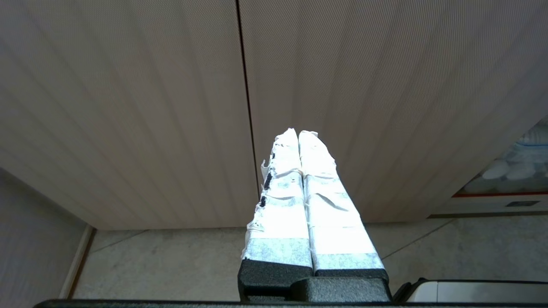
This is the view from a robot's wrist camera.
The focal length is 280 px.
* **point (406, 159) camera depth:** 0.463 metres
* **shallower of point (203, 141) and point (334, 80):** point (334, 80)
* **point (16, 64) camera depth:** 0.290 metres
